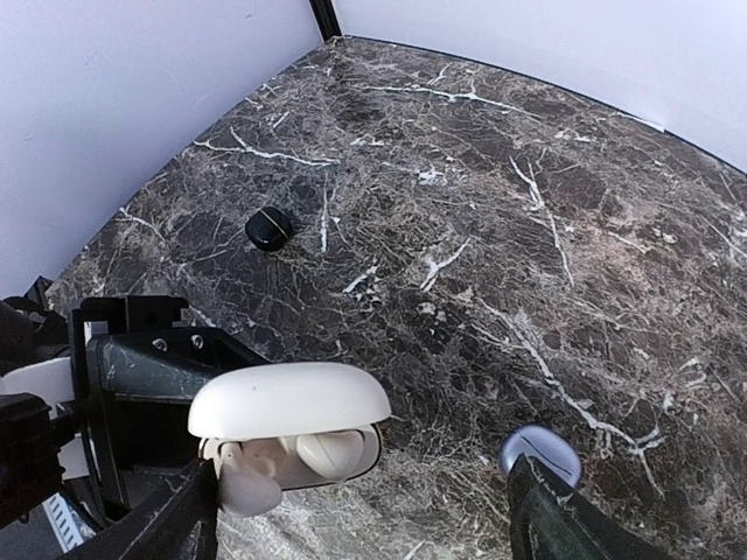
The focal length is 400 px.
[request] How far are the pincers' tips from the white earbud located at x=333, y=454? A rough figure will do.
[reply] 0.01 m.
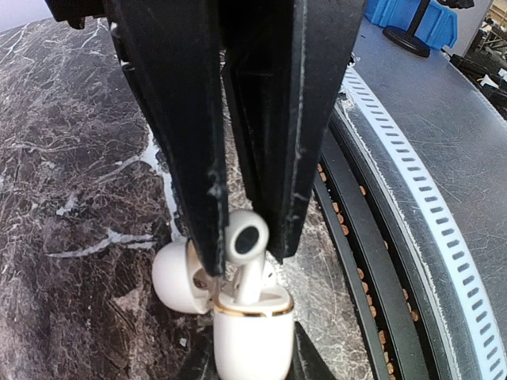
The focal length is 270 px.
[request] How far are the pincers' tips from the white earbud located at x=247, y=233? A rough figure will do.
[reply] 0.05 m.
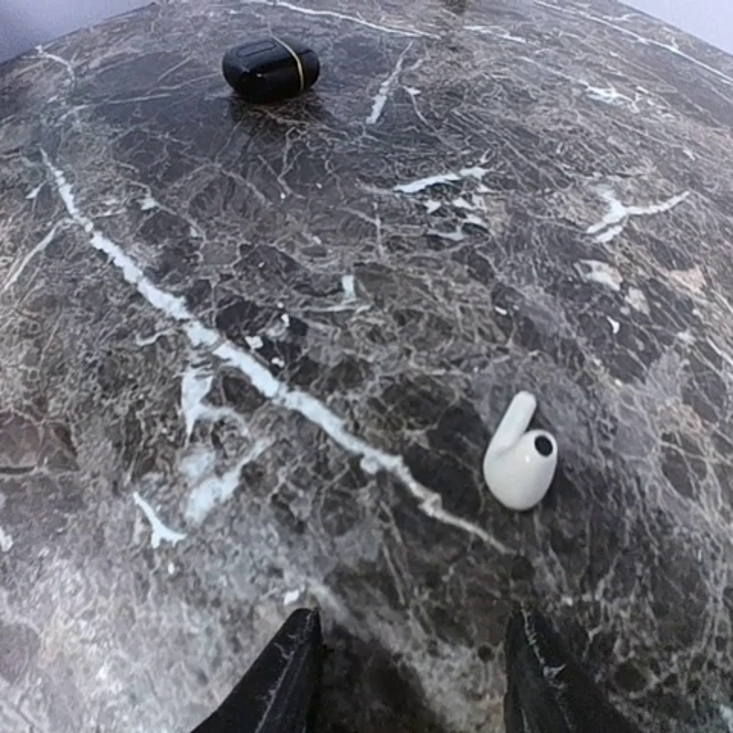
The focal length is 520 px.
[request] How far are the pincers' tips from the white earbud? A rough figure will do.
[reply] 0.04 m.
